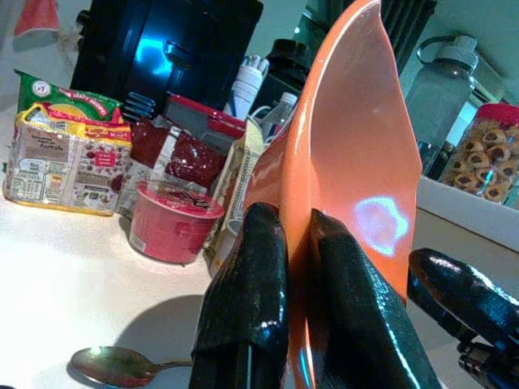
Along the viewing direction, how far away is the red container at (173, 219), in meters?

That's 0.429 meters.

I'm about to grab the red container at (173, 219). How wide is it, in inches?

I'd estimate 4.1 inches.

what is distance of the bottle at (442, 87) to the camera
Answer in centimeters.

Roughly 53.1 centimeters from the viewpoint.

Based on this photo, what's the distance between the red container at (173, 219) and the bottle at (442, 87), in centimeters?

roughly 47.1 centimeters

